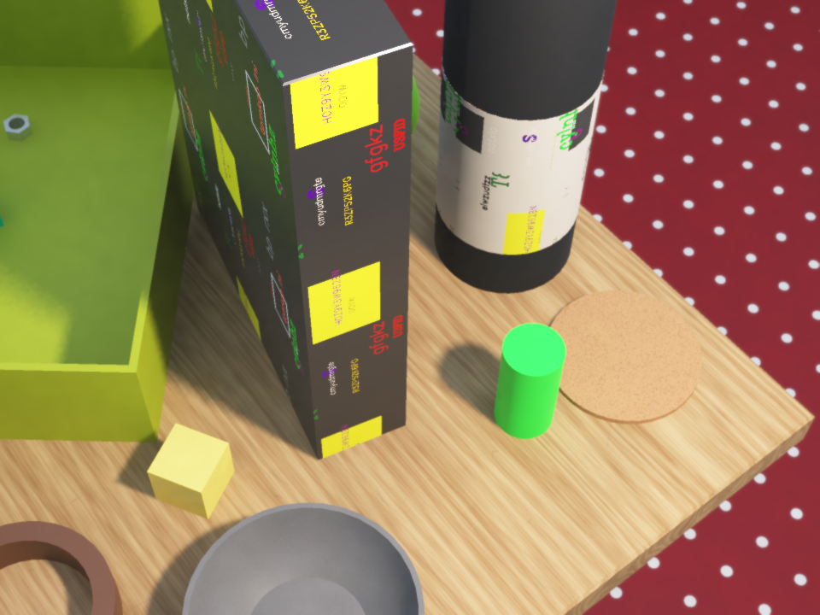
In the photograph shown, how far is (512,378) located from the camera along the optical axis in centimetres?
70.4

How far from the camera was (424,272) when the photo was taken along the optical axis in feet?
2.681

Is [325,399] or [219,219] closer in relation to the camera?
[325,399]

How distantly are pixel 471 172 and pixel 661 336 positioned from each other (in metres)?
0.161

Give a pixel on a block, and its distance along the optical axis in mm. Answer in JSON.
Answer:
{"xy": [191, 471], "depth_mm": 698}

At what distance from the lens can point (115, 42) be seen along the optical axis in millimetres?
892

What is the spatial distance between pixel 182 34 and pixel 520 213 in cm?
21.4

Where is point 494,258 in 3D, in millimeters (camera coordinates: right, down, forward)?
(51, -29, 780)

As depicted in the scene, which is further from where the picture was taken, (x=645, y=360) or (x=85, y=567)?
(x=645, y=360)

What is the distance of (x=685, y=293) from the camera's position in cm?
162.3

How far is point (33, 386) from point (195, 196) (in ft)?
0.658

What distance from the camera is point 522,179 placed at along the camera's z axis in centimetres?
72.0

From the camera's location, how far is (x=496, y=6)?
62.4cm

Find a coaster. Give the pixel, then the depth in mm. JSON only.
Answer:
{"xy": [627, 357], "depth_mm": 777}

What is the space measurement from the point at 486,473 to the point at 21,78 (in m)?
0.437

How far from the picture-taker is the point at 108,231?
82.9 centimetres

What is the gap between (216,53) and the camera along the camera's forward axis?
0.597 meters

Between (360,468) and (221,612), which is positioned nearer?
(221,612)

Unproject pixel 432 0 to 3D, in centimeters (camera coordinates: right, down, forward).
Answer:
(3.3, -45.4, 192.5)
